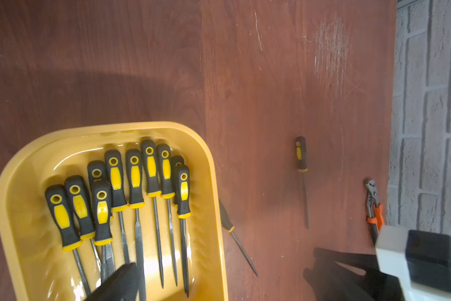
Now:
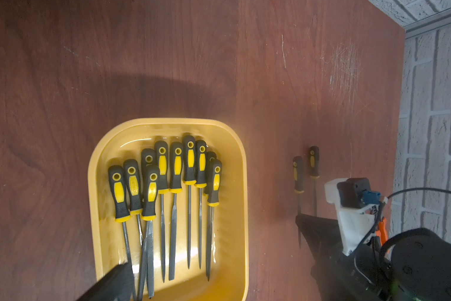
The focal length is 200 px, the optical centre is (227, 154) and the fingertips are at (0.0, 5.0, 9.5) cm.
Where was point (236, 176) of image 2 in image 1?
[207, 182]
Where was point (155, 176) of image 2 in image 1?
[104, 193]
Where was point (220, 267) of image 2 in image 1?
[199, 281]
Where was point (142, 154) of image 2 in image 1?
[89, 168]
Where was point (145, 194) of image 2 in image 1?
[95, 215]
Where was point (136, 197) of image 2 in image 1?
[86, 220]
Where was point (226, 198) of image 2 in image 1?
[199, 206]
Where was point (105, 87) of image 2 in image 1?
[32, 91]
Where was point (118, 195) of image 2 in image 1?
[61, 219]
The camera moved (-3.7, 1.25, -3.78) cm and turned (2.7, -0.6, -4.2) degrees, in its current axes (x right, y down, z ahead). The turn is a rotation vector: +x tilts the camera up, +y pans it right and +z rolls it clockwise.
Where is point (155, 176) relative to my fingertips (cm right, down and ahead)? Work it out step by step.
In image 1: (104, 193)
Lens distortion: small
With the camera's turn undone = (104, 193) rotated by (-2.7, 0.6, 4.2) degrees = (103, 193)
Disparity in x = 103 - 155 = -52 px
Pixels from centre = 103 - 227 = -124 px
Depth = (focal length * move right - pixels from centre * move ahead) / disparity = (200 * (-3.7) - (-124) * (-3.78)) / (-52) = (-740 - 468.72) / (-52) = -1208.72 / (-52) = 23.2 cm
Right of the camera ~ -8.4 cm
Down from the camera ~ 2.3 cm
From the fingertips = (right, down, depth) - fingertips = (-8.4, 2.3, 23.2) - (0.0, 5.0, 9.5) = (-8.4, -2.7, 13.7) cm
Between the fingers? no
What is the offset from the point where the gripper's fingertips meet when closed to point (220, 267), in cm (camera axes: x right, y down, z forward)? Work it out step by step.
In image 1: (199, 281)
Lens distortion: small
With the camera's turn undone = (199, 281) rotated by (-2.7, 0.6, 4.2) degrees = (190, 292)
Disparity in x = 190 - 220 = -30 px
Pixels from centre = 190 - 227 = -37 px
Depth = (focal length * move right - pixels from centre * move ahead) / disparity = (200 * (-3.7) - (-37) * (-3.78)) / (-30) = (-740 - 139.86) / (-30) = -879.86 / (-30) = 29.3 cm
Right of the camera ~ -1.1 cm
Down from the camera ~ 15.5 cm
From the fingertips = (right, down, depth) - fingertips = (-1.1, 15.5, 29.3) - (0.0, 5.0, 9.5) = (-1.1, 10.5, 19.8) cm
Between the fingers? no
